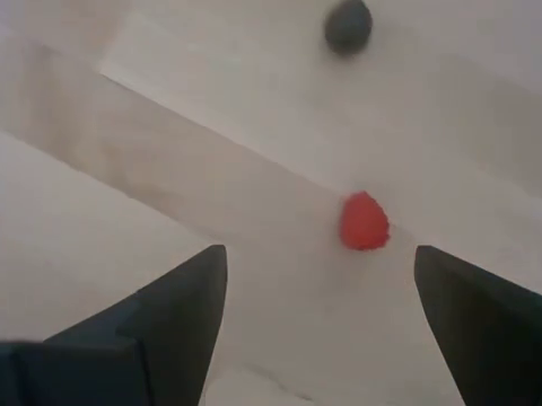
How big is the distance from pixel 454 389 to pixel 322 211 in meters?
0.109

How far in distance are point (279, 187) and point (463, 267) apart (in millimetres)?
113

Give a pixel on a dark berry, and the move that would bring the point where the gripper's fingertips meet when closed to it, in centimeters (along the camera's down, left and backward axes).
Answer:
[347, 26], offset (-10.7, -2.0, -7.1)

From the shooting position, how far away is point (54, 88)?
7.78 inches

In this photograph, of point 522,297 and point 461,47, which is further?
point 461,47

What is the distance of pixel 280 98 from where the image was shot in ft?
0.624

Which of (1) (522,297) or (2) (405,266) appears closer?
(1) (522,297)

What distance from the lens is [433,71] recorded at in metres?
0.187

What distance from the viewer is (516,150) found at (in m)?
0.181

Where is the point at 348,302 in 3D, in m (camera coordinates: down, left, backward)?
(0.050, -0.039, -0.180)

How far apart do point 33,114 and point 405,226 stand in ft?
0.659

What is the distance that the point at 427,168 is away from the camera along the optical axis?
0.183 metres

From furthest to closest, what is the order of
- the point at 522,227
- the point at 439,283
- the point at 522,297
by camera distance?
the point at 522,227
the point at 439,283
the point at 522,297

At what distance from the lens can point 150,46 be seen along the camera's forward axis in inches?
7.74

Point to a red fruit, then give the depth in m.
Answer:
[364, 221], 0.171 m

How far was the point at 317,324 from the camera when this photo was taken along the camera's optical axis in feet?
0.590

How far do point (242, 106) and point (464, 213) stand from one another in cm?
12.7

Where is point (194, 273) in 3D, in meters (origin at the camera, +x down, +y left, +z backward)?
(0.016, 0.017, -0.082)

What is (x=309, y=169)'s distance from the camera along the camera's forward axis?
18.6 cm
